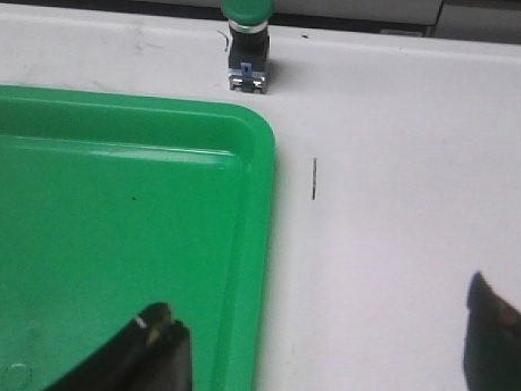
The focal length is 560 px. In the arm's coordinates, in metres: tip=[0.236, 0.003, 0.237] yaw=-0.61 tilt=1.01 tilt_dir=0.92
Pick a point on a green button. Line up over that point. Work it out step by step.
Green button: pixel (246, 6)
Spot straight below the gripper: below the image
Offset right in the image ≈ -0.043 m
Offset up in the image ≈ 0.302 m
Image right, in the arm's axes = (cos(yaw), sin(yaw)) = (cos(-0.61), sin(-0.61)) = (0.820, -0.573)
Image up, in the arm's axes = (-sin(yaw), cos(yaw)) = (0.573, 0.820)
Move = offset right · image right + offset up · image up = -0.043 · (0.820, -0.573) + 0.302 · (0.573, 0.820) = (0.138, 0.272) m
Target = tip + move = (0.236, 0.003) + (0.138, 0.272) = (0.374, 0.275) m
Distance to move = √(0.138² + 0.272²) = 0.305 m
Lined up before the move (within 0.02 m)? 0.305 ≥ 0.02, so no
